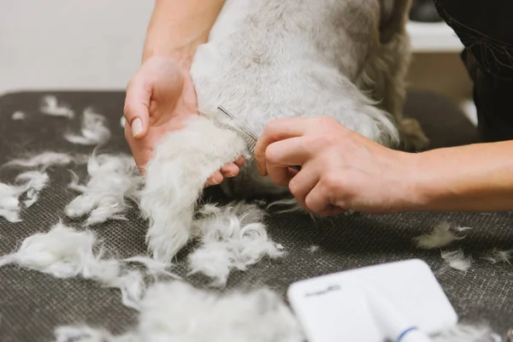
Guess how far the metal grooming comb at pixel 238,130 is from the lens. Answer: Roughly 0.679 meters.
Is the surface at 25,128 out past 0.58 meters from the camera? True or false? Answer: true
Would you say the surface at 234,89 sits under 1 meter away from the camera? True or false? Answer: true
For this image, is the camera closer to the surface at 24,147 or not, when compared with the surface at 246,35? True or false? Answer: false
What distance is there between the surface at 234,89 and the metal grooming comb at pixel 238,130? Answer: About 0.035 meters apart.
